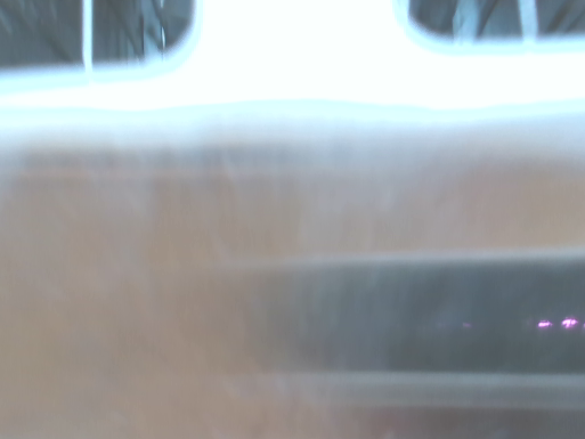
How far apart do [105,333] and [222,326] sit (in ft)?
0.033

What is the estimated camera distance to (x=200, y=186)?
0.061 m

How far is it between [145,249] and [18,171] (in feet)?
0.045

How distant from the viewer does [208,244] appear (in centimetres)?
6.0

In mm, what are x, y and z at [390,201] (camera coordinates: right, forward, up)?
(8, 60, 2)

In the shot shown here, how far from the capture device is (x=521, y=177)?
0.060m

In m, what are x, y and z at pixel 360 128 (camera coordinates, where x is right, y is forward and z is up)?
(0.006, 0.062, 0.008)

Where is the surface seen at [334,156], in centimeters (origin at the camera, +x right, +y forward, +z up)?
(0.4, 6.1, 0.6)

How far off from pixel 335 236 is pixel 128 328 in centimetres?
2.0

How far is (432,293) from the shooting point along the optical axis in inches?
2.31

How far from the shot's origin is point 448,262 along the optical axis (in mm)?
59

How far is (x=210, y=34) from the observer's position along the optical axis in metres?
0.064

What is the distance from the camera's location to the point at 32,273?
6.0 centimetres

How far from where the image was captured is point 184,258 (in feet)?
0.197

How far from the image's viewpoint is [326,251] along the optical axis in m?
0.060

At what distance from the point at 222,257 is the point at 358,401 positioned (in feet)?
0.055
